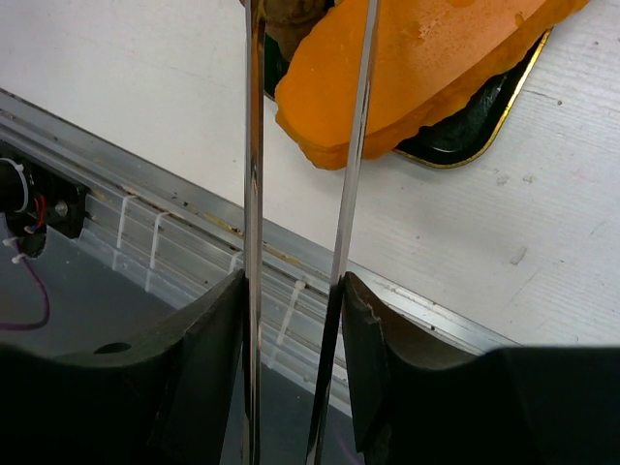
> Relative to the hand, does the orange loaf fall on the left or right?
Right
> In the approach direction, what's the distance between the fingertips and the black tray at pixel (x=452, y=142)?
0.130 meters
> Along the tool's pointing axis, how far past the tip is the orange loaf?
0.119 meters
